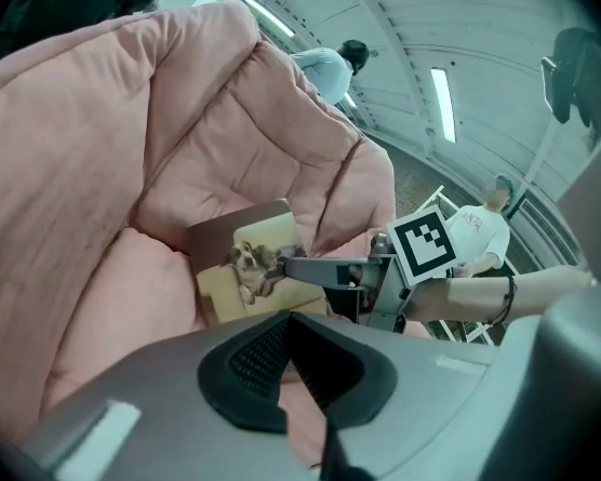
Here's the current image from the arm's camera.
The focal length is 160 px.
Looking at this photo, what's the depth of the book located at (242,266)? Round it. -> 21 cm
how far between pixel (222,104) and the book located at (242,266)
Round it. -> 30 cm
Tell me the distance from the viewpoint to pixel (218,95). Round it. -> 22 cm
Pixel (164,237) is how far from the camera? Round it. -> 21 cm
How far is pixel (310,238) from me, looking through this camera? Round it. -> 40 cm
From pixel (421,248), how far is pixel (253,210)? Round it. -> 21 cm
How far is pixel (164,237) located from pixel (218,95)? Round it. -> 28 cm
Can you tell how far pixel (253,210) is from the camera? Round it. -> 23 cm
